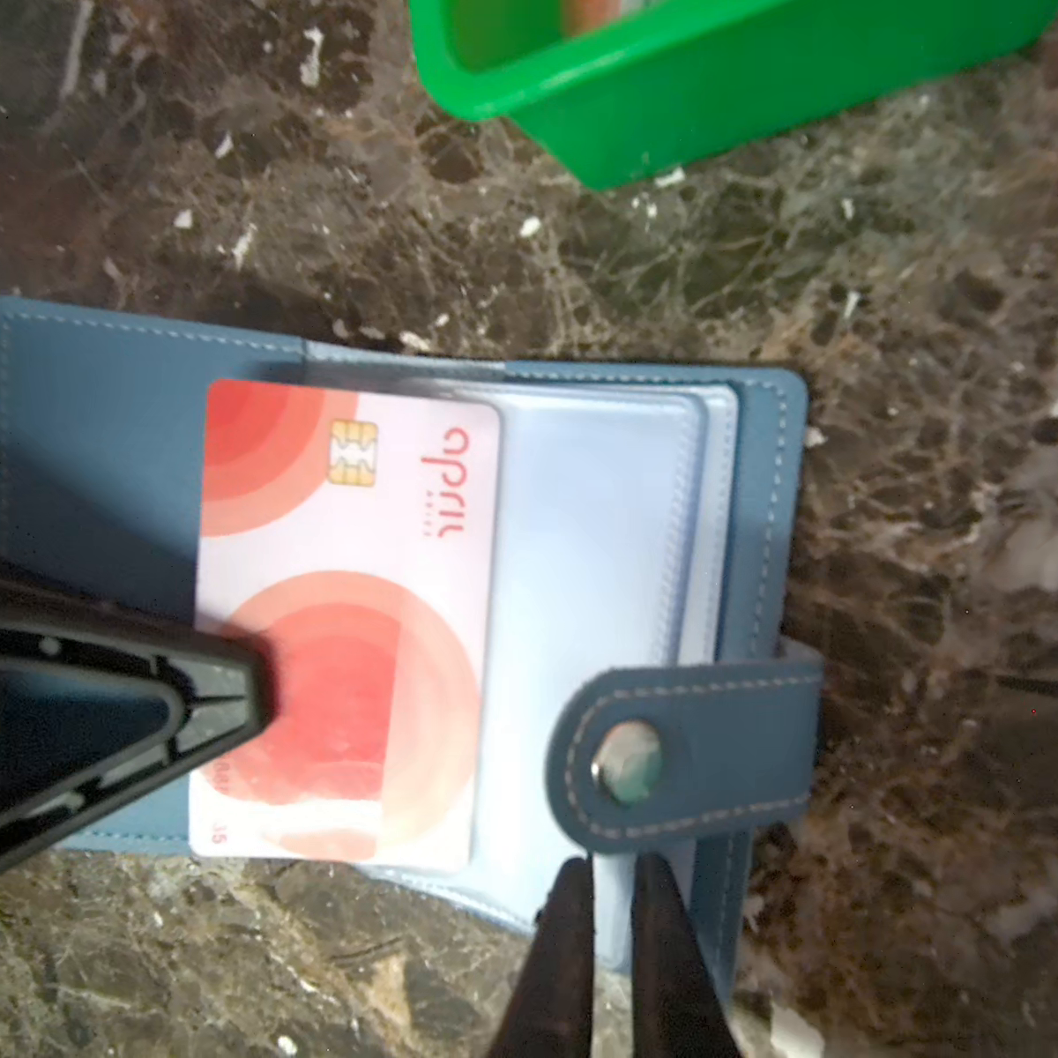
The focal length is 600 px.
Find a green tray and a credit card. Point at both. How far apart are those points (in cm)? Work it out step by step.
Green tray: at (694, 78), depth: about 8.5 cm
Credit card: at (346, 538), depth: about 10.7 cm
Gap across the image: about 8.5 cm
Depth gap = 10.7 - 8.5 = 2.2 cm
Straight-line distance = sqrt(gap across the image^2 + depth gap^2) = sqrt(8.5^2 + 2.2^2) = 8.8 cm
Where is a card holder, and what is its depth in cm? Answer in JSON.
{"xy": [100, 380], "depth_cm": 11.6}
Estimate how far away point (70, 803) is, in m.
0.101
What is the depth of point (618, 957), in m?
0.104
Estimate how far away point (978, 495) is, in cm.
9.6
